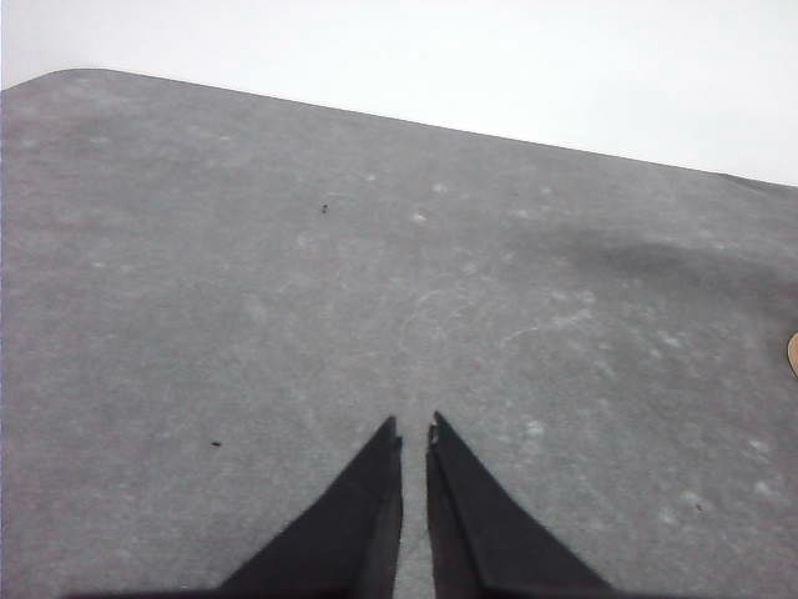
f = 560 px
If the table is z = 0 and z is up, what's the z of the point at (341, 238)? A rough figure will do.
0.00 m.
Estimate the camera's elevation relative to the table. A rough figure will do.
0.20 m.
